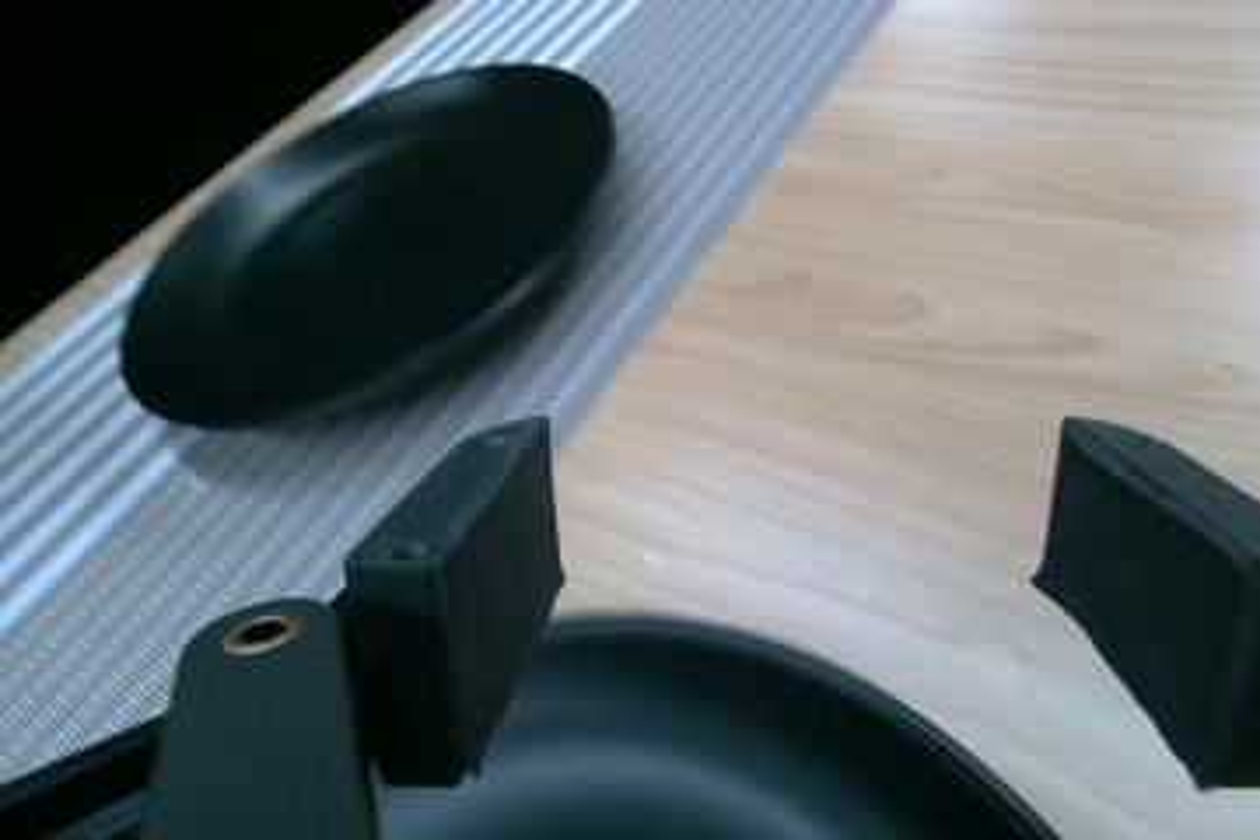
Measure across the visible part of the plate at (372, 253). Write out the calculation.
Real size ~ 20.2 cm
Edge pixels: (135, 391), (609, 113)
Size in pixels = sqrt((609 - 135)**2 + (391 - 113)**2) = 550 px
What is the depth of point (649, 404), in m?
0.240
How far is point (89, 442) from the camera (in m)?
0.304
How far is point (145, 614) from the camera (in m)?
0.241
